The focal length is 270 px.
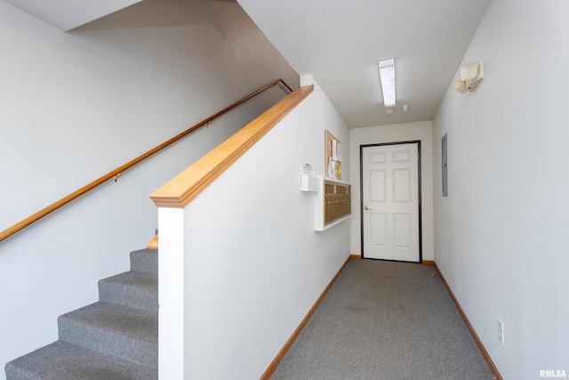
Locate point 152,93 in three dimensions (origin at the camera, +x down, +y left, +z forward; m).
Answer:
(-0.84, 1.16, 2.39)

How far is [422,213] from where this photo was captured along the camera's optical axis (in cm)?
443

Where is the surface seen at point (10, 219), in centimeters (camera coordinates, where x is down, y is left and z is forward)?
(16, 154, 153)

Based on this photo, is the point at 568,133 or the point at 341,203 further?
the point at 341,203

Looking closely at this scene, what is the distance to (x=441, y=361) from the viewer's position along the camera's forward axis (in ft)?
6.17

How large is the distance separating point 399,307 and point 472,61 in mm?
2267

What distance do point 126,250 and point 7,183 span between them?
89 cm

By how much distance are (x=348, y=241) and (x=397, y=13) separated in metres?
3.57

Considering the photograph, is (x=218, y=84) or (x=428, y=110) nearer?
(x=218, y=84)

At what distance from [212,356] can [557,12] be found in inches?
76.6

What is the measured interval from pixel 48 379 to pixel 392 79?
333 centimetres

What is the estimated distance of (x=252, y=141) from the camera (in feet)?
5.05

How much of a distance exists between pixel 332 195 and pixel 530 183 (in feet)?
6.00

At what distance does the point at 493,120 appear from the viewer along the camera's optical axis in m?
1.64

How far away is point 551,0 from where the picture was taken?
1039 millimetres

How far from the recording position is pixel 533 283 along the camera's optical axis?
47.6 inches

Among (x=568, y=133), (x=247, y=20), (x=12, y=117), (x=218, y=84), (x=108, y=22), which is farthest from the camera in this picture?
(x=247, y=20)

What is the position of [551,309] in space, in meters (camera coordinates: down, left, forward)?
(0.47, -1.06, 1.08)

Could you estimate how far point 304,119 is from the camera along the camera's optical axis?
8.23 ft

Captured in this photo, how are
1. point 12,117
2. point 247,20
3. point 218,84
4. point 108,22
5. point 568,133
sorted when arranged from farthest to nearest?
1. point 247,20
2. point 218,84
3. point 108,22
4. point 12,117
5. point 568,133

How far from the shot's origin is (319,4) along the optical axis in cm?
167

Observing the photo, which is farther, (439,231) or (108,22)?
(439,231)

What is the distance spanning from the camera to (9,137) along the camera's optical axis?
60.4 inches
